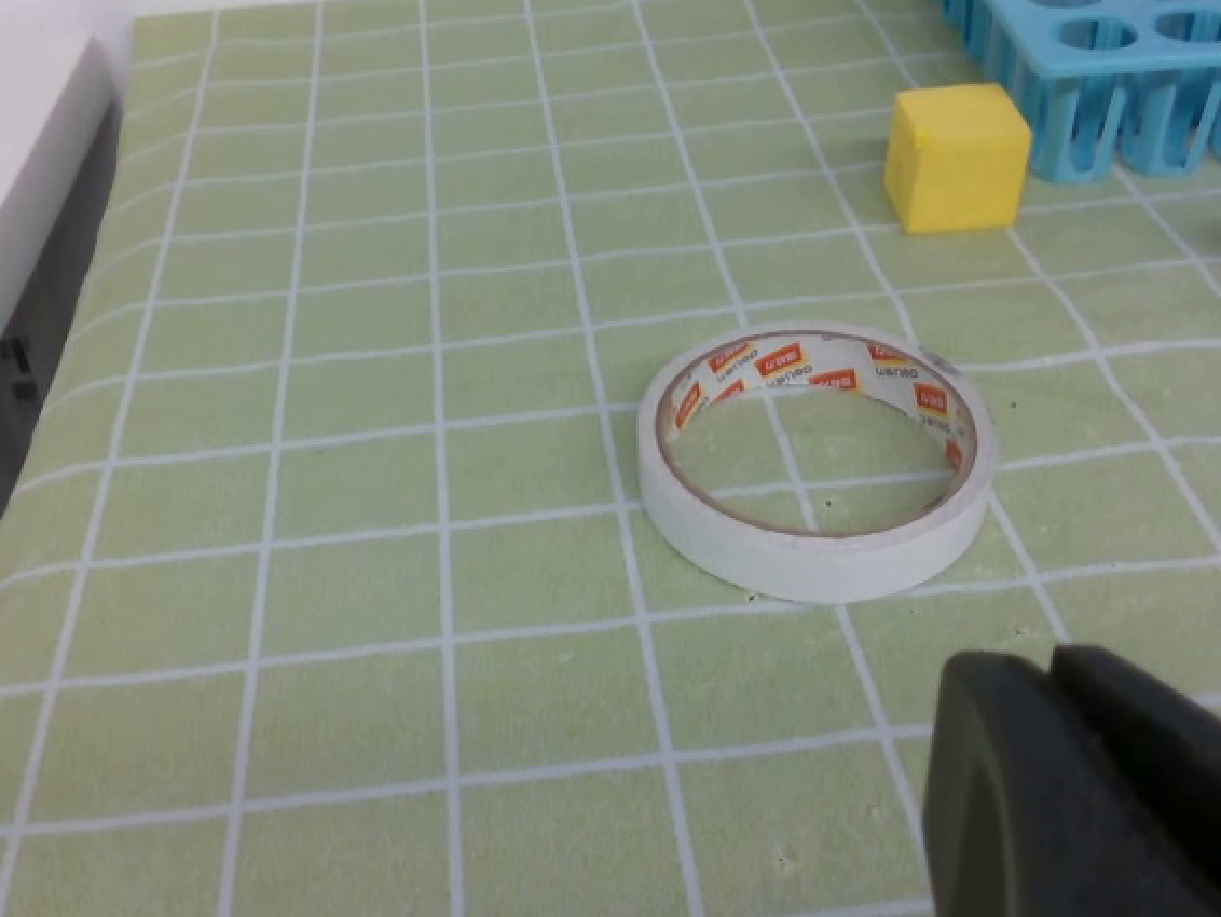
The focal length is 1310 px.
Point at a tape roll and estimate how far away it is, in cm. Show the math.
Position in the image: (769, 559)
Edge pixels: (639, 462), (995, 462)
Size in the image = 995 - 639 = 356 px
Actual size ≈ 9.4 cm
Depth = focal length * actual size / size in the image = 1310 * 9.4 / 356 = 34.6 cm
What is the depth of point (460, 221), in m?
0.504
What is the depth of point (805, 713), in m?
0.314
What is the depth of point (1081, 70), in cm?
44.8
